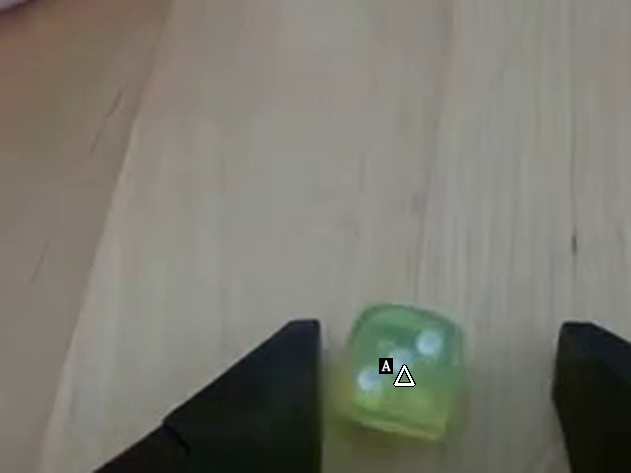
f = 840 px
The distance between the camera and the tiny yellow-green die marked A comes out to 10 cm.
